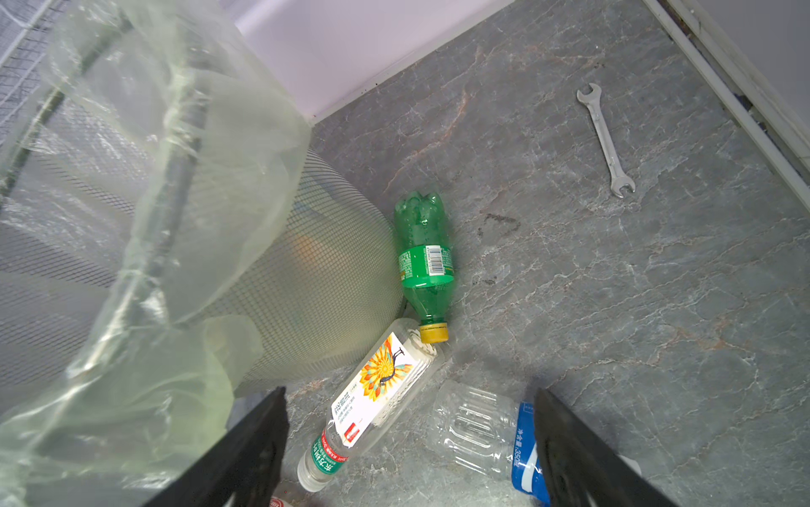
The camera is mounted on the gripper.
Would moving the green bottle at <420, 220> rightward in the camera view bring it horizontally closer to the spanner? yes
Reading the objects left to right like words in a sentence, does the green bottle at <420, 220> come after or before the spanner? before
